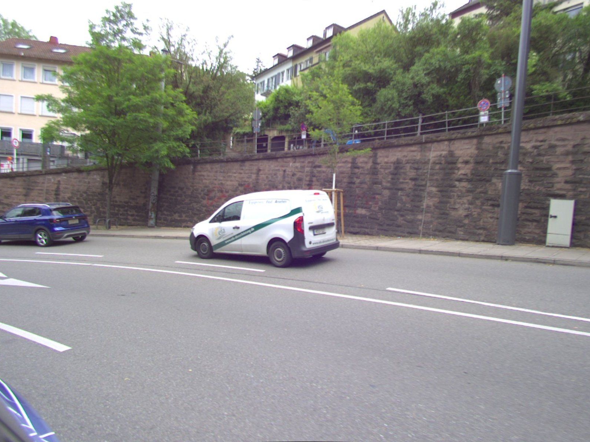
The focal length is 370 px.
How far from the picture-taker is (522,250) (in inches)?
376

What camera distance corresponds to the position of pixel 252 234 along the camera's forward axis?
918 centimetres

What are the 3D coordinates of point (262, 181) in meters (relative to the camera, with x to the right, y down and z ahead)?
(-1.60, -1.90, 18.37)

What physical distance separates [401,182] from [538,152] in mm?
4758

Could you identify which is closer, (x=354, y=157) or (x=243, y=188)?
(x=354, y=157)

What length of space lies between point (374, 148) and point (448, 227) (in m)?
4.44

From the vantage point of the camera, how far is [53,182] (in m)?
22.9

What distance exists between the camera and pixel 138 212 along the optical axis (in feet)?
70.1

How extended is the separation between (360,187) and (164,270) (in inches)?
370

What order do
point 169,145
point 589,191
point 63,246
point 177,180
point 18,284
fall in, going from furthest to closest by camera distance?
point 177,180, point 169,145, point 63,246, point 589,191, point 18,284

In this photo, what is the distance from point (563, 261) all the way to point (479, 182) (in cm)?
529

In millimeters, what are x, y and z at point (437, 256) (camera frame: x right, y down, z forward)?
(3763, 920, 9541)

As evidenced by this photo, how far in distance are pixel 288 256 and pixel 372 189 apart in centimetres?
788

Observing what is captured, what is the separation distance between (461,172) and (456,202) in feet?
3.63

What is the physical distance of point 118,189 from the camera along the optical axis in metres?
21.8

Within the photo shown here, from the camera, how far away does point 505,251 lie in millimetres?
9434

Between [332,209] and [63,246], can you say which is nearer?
[332,209]

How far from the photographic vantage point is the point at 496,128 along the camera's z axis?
12.6m

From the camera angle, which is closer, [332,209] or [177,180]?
[332,209]

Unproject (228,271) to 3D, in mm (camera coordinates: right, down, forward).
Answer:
(-1528, 1135, 8566)

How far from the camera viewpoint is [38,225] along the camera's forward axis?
549 inches

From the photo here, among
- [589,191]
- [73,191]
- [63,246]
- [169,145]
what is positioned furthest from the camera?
[73,191]

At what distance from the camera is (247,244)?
930cm
